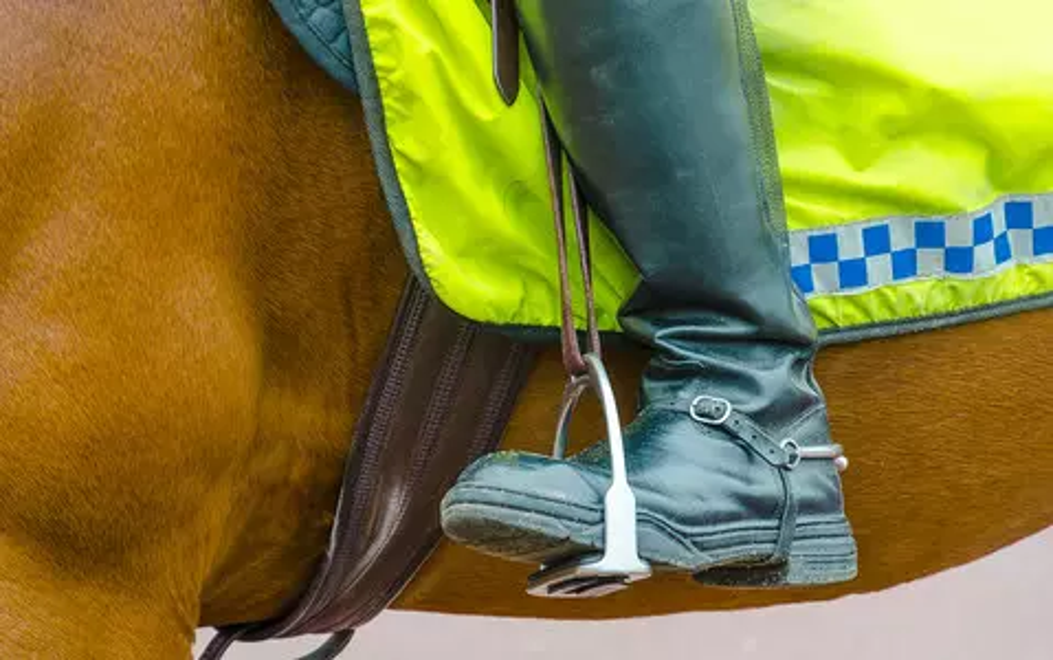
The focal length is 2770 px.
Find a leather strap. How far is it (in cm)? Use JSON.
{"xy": [563, 251], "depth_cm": 188.3}
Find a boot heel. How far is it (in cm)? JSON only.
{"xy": [794, 568], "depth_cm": 193.2}
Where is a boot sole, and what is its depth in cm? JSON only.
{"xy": [658, 540], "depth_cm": 185.2}
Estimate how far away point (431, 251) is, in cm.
187.3
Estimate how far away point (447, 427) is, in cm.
198.5
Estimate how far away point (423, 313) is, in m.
1.941
